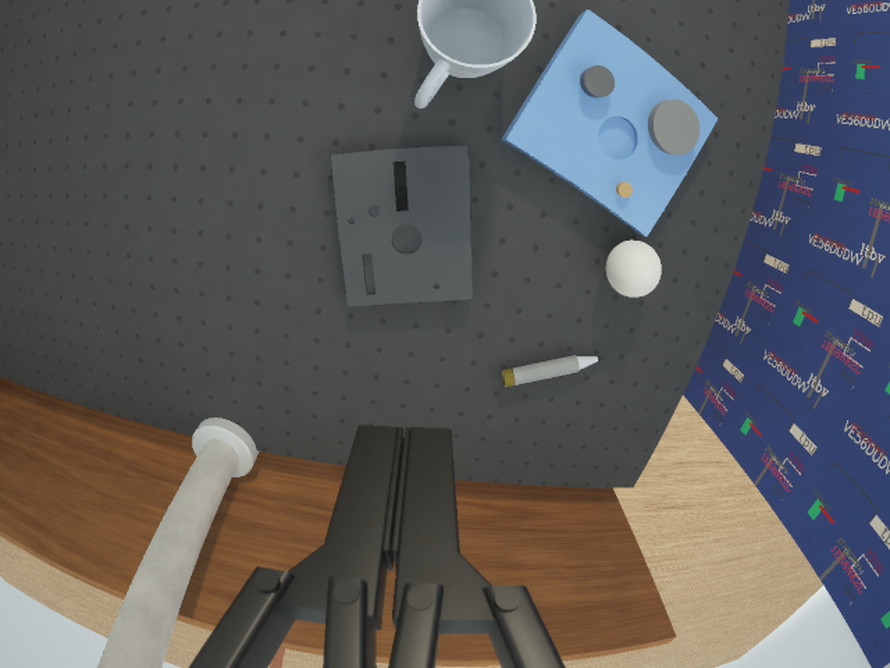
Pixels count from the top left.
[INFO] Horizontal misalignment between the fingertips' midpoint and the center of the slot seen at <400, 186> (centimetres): 3.5
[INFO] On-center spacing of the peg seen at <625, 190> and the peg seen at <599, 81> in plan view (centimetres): 10.4
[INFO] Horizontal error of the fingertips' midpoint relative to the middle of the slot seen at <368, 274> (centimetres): 7.2
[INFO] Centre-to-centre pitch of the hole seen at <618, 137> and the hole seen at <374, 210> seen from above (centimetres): 23.5
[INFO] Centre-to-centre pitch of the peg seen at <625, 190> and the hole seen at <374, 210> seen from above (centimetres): 23.2
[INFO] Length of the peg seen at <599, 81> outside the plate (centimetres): 1.2
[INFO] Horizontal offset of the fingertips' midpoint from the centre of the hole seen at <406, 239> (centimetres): 2.3
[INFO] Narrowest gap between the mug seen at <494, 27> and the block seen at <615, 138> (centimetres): 3.6
